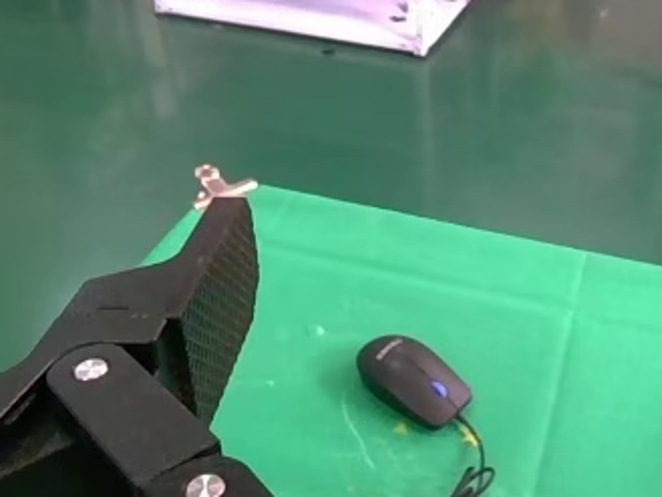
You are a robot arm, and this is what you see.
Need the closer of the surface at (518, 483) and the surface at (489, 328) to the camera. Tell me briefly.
The surface at (518, 483), it seems.
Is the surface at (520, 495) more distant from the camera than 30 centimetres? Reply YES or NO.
YES.
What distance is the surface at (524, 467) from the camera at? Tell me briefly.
Somewhere near 64.5 centimetres.
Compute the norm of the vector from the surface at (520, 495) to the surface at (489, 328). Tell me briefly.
Close to 16.6 centimetres.
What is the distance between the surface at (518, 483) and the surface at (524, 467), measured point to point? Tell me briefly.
approx 1.4 centimetres
